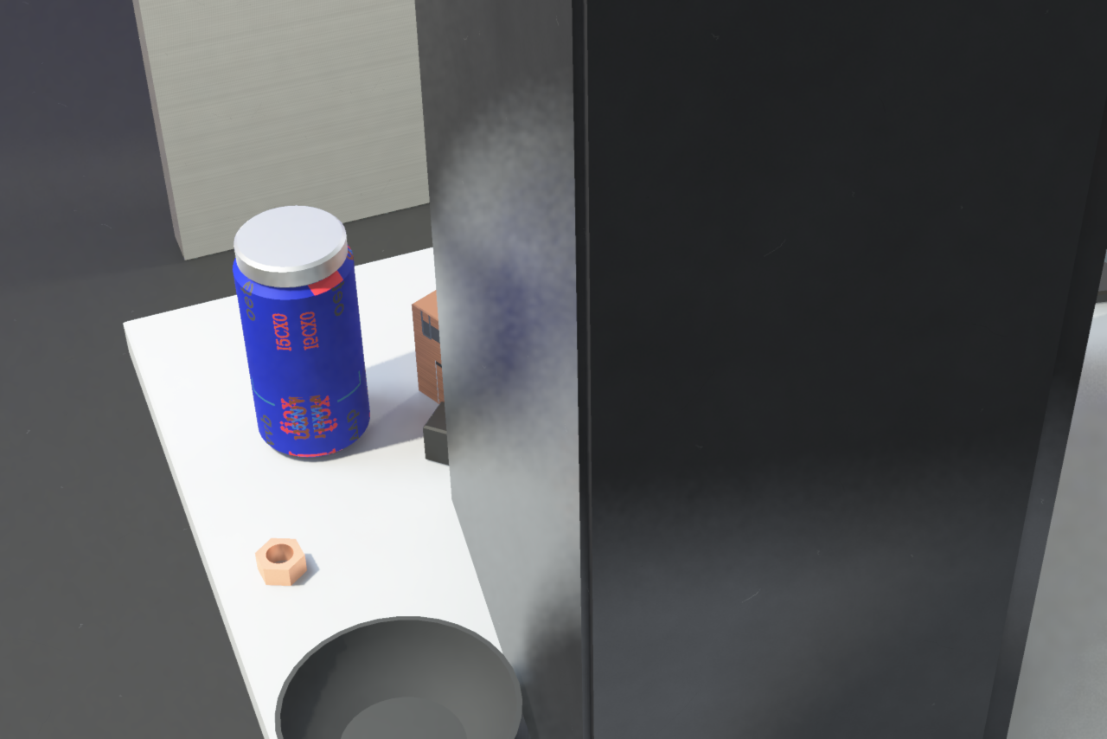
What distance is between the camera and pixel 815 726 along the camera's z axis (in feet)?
2.92

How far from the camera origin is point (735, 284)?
709 mm

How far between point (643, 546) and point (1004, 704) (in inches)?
9.66

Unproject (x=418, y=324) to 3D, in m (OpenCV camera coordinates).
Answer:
(-0.086, -0.028, 1.205)

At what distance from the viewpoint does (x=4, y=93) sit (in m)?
3.08

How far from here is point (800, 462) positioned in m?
0.78

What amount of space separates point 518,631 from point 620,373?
307 millimetres

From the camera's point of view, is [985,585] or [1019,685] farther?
[1019,685]

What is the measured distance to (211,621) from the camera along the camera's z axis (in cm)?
217.7

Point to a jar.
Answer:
(302, 330)

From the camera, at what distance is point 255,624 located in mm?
1089

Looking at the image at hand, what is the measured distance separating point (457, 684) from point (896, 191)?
0.45 meters

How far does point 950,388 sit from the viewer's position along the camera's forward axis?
774 mm

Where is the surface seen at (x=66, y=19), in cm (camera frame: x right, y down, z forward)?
(-83.4, -59.9, 325.9)

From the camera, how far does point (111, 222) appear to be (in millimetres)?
2791

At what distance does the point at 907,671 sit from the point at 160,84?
6.087ft

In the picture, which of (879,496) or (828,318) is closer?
(828,318)

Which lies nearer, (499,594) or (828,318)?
(828,318)
